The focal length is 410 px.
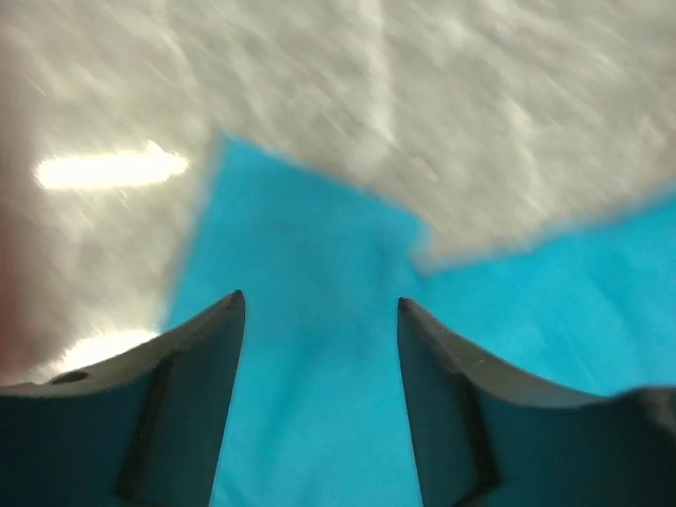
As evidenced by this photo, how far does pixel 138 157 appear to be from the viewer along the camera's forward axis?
23.5 centimetres

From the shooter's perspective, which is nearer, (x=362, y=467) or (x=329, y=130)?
(x=329, y=130)

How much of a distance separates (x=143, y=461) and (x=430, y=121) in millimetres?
271

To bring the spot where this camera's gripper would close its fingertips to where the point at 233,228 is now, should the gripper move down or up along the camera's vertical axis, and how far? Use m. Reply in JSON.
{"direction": "up", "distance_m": 0.035}

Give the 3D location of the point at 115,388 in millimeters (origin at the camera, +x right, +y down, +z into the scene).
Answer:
(-36, 21, 67)

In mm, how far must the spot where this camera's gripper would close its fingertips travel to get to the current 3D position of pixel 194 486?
69

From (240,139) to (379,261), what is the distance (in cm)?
12.3

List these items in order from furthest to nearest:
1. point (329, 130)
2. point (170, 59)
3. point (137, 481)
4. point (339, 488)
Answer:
point (339, 488)
point (329, 130)
point (170, 59)
point (137, 481)

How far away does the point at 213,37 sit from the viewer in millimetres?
237

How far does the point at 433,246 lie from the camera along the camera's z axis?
0.306 metres

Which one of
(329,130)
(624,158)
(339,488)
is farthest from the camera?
(624,158)

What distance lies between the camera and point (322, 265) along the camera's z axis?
10.91 inches

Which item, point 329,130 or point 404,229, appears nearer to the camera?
point 329,130

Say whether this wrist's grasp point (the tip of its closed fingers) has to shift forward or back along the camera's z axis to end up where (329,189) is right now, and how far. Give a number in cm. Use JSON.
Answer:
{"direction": "forward", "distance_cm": 12.4}

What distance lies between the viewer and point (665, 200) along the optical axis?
1.233ft

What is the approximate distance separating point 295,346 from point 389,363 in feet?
0.238

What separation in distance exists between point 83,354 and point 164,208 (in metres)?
0.099

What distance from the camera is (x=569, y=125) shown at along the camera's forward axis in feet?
1.074

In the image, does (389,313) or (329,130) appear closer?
(329,130)

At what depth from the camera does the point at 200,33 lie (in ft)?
0.769

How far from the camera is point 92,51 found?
0.219 meters

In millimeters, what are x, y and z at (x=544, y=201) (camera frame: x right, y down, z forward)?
(168, -44, 332)

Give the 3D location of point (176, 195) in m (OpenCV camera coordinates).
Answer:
(-0.095, -0.036, 0.245)

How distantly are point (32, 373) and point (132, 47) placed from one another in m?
0.194

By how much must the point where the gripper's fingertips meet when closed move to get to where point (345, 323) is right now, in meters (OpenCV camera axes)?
(0.012, 0.029, 0.139)

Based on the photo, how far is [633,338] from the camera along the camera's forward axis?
390 millimetres

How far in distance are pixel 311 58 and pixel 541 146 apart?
192mm
